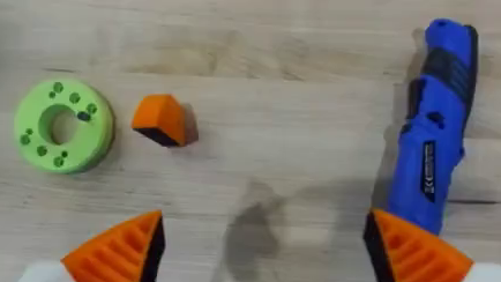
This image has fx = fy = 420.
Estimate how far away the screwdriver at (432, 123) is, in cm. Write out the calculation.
True size ~ 4.7 cm
Endpoints: (406, 117), (463, 132)
Apparent size = sqrt((463 - 406)**2 + (132 - 117)**2) = 59 px
Depth = focal length * true size / apparent size = 420 * 4.7 / 59 = 33.5 cm
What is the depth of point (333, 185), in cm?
39.3
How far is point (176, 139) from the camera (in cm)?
37.1
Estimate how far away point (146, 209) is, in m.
0.40
